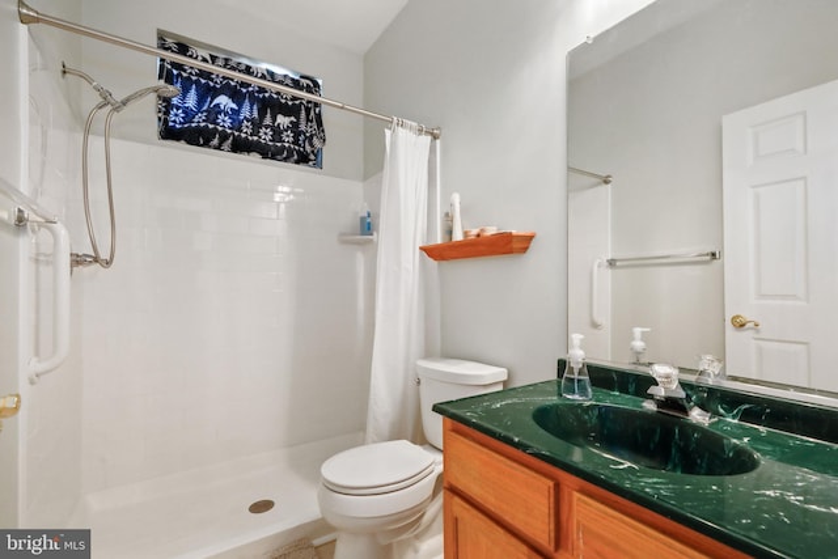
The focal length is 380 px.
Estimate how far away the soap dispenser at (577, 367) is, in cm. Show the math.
Edge pixels: (571, 334), (579, 400)
Actual span ≈ 19.4 cm
Span in the image = √((579 - 571)² + (400 - 334)²) = 66 px
Depth = focal length × actual span / span in the image = 380 × 19.4 / 66 = 111.7 cm
